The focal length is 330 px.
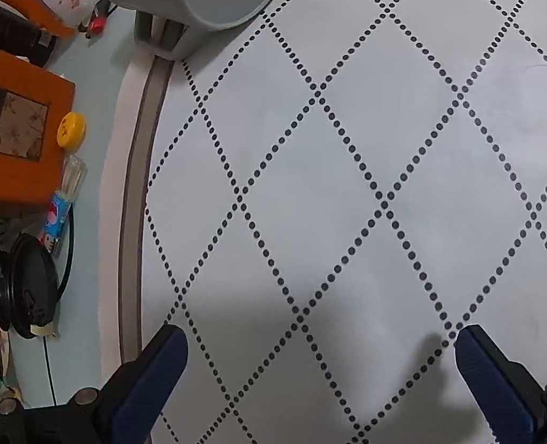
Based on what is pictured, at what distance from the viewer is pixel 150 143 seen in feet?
0.610

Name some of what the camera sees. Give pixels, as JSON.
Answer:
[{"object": "orange box", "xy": [5, 131]}]

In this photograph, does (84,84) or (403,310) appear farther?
(84,84)

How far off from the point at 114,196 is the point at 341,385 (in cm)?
17.1

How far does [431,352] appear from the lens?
11.7 centimetres

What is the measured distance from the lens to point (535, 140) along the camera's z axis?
106 mm

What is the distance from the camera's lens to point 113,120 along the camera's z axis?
213mm

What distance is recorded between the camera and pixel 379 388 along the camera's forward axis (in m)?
0.124

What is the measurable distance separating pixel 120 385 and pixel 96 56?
0.918 feet

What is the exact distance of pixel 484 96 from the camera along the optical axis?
0.117 metres

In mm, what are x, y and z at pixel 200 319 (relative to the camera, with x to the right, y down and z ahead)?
(-39, 50, 161)

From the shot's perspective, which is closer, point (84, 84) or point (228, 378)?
point (228, 378)

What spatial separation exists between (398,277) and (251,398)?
0.094 m

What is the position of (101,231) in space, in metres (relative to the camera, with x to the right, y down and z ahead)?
(-0.115, 0.005, 0.196)

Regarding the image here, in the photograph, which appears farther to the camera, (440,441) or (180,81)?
(180,81)

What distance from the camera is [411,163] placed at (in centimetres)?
12.8

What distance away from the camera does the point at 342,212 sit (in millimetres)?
138

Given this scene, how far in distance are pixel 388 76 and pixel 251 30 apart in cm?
8.7
